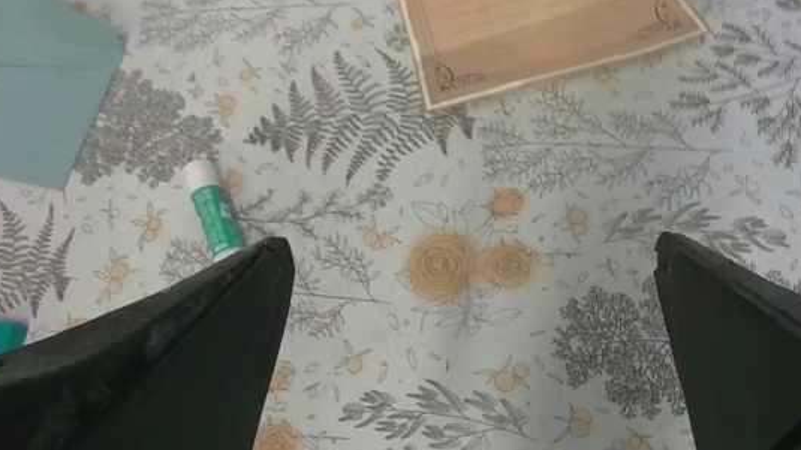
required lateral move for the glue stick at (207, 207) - left
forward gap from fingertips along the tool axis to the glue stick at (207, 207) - 0.16 metres
